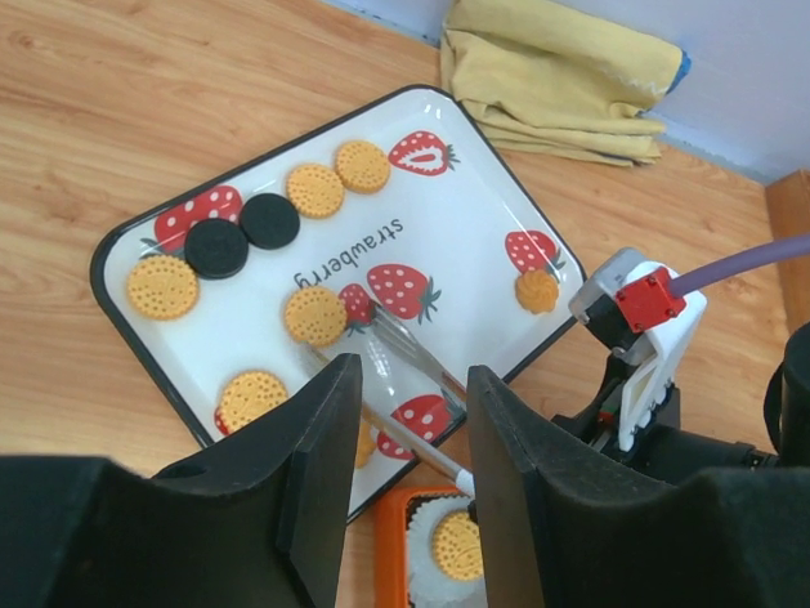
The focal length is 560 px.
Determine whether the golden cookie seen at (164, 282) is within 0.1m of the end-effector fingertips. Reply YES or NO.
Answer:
NO
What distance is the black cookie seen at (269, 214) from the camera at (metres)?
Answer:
0.438m
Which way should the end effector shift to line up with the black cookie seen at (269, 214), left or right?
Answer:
left
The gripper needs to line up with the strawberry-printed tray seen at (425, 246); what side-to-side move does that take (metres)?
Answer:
0.006m right
